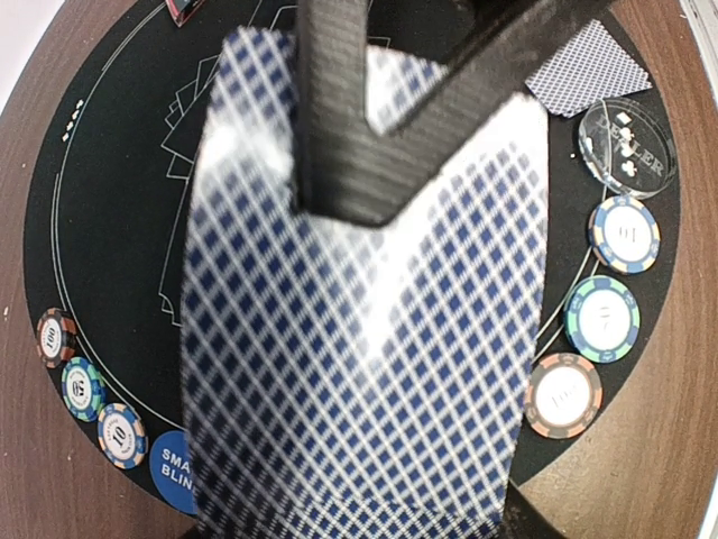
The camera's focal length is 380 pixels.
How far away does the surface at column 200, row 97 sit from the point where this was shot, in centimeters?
Approx. 21.2 cm

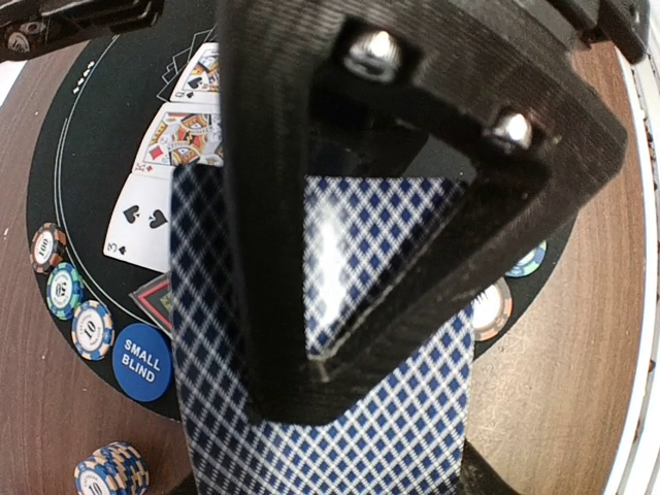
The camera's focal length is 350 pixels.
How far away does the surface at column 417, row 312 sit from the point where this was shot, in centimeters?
Approx. 5.3 cm

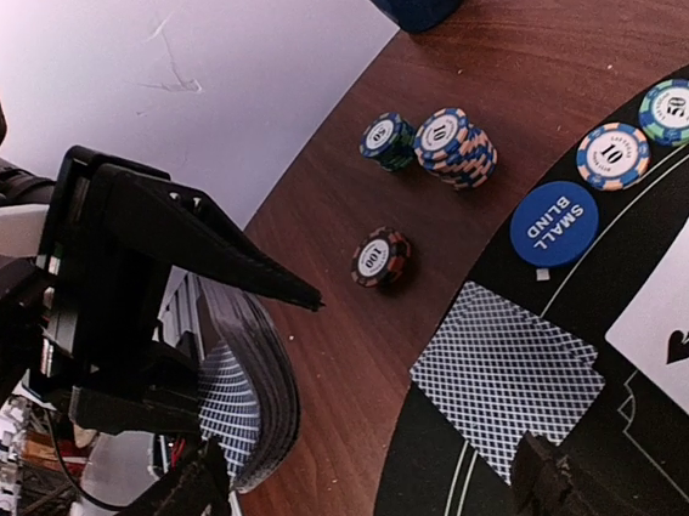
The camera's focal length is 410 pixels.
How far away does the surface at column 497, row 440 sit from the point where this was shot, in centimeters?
Approx. 16.8 cm

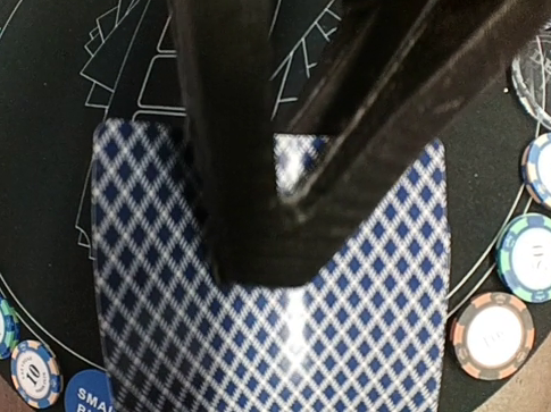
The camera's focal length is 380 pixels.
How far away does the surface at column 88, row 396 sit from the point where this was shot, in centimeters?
Approx. 16.8 cm

